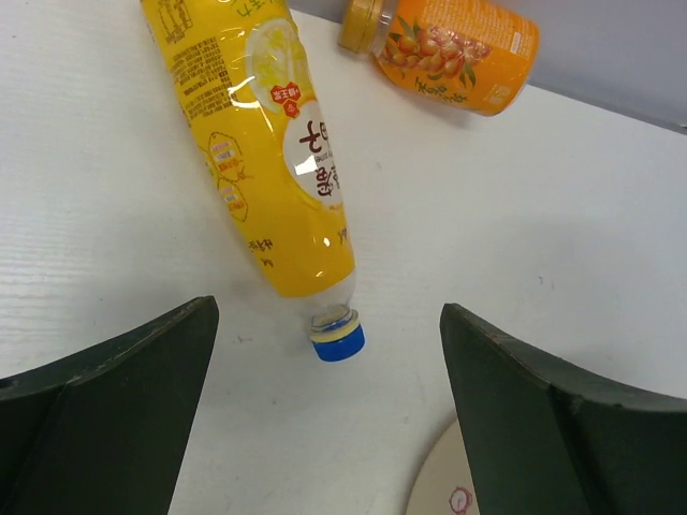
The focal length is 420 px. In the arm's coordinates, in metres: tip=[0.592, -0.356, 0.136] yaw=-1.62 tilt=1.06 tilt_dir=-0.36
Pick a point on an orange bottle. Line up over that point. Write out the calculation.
Orange bottle: pixel (458, 53)
Spot straight below the gripper: (244, 306)
Offset right in the picture ≈ 0.103 m
Offset up in the picture ≈ 0.149 m
Picture right, in the arm's axes = (cos(yaw), sin(yaw)) = (cos(-1.62), sin(-1.62)) = (-0.049, -0.999)
Picture up, in the arm's axes = (-sin(yaw), cos(yaw)) = (0.999, -0.049)
Move = offset right × picture right + offset up × picture up = 0.103 × (-0.049, -0.999) + 0.149 × (0.999, -0.049) = (0.144, -0.110) m
Goal = tip + move = (0.592, -0.356) + (0.144, -0.110) = (0.736, -0.466) m
Distance to move = √(0.144² + (-0.110)²) = 0.181 m
Lined up before moving (within 0.02 m)? 0.181 ≥ 0.02, so no
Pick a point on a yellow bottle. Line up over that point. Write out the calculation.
Yellow bottle: pixel (232, 54)
Spot straight below the gripper: (244, 306)
Offset right in the picture ≈ -0.028 m
Offset up in the picture ≈ 0.108 m
Picture right, in the arm's axes = (cos(yaw), sin(yaw)) = (cos(-1.62), sin(-1.62)) = (-0.049, -0.999)
Picture up, in the arm's axes = (-sin(yaw), cos(yaw)) = (0.999, -0.049)
Move = offset right × picture right + offset up × picture up = -0.028 × (-0.049, -0.999) + 0.108 × (0.999, -0.049) = (0.109, 0.023) m
Goal = tip + move = (0.592, -0.356) + (0.109, 0.023) = (0.701, -0.333) m
Distance to move = √(0.109² + 0.023²) = 0.111 m
Lined up before moving (within 0.02 m)? 0.111 ≥ 0.02, so no
